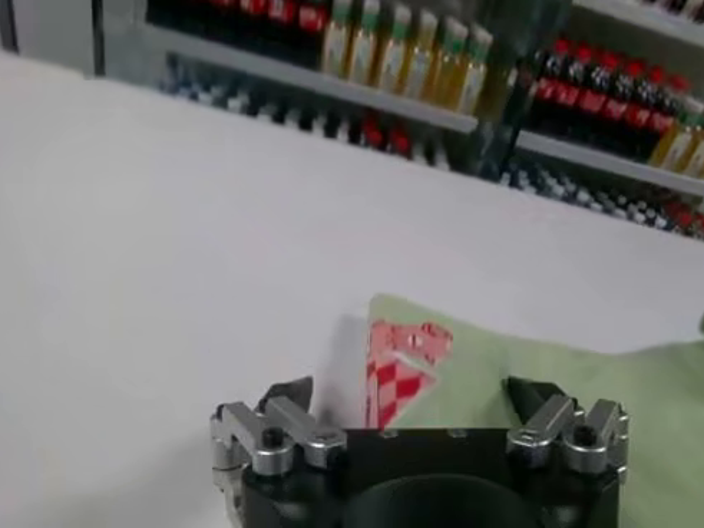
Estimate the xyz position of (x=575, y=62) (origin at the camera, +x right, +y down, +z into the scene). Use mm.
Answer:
(580, -521, 1189)

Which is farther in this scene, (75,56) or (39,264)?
(75,56)

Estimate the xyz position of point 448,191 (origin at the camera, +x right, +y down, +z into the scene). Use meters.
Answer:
(0.109, -0.081, 0.529)

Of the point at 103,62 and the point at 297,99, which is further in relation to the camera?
the point at 297,99

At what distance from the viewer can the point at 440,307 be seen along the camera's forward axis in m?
0.34

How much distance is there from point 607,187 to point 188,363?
161.9 centimetres

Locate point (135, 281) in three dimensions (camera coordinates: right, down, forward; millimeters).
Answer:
(-128, 11, 290)

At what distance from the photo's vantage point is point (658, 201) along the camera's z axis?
147.8 cm

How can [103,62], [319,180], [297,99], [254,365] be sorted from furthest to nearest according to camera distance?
1. [297,99]
2. [103,62]
3. [319,180]
4. [254,365]

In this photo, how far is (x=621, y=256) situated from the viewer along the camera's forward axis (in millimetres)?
506

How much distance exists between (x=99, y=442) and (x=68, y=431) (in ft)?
0.05

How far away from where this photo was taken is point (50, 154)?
15.28 inches

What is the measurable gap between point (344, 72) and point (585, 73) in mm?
628

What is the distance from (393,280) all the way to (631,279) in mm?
276

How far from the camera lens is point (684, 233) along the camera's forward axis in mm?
1395

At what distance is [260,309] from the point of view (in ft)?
0.97

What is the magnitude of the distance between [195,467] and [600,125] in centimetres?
137.8

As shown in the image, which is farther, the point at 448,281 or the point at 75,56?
the point at 75,56

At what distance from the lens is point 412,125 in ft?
4.74

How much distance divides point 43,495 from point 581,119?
54.82 inches

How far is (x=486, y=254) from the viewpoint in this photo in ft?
1.41

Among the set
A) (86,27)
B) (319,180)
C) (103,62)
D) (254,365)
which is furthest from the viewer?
(86,27)

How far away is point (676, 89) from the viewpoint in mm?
1208
